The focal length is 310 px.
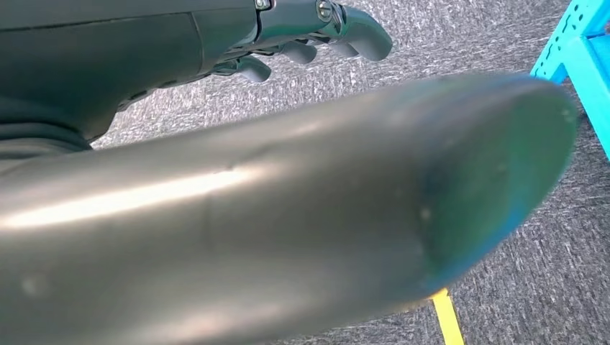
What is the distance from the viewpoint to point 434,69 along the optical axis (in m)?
0.655

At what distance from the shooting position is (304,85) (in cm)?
73.6

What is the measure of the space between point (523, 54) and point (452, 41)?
13.7cm

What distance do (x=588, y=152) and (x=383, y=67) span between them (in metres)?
0.405

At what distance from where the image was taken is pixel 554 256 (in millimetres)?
483

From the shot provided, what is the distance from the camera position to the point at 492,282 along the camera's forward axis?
49.6cm

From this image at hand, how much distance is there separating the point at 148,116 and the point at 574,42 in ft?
2.974

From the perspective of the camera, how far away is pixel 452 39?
66.6 centimetres

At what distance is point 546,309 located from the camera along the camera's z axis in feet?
1.523

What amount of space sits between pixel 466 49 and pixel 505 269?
1.468 ft

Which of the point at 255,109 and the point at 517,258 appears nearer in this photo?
the point at 517,258

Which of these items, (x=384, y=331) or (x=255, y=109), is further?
(x=255, y=109)

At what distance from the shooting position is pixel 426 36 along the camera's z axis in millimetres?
687

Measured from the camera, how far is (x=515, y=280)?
1.600ft

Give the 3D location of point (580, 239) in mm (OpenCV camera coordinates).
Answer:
(429, 102, 481)

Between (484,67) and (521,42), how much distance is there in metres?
0.087

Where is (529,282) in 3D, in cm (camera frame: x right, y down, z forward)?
(34.9, 16.8, 48.1)

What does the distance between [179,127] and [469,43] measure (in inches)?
28.00

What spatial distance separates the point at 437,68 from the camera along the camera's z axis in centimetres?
65.3

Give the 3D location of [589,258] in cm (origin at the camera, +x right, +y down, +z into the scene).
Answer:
(43.3, 12.8, 47.0)

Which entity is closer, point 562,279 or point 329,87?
point 562,279
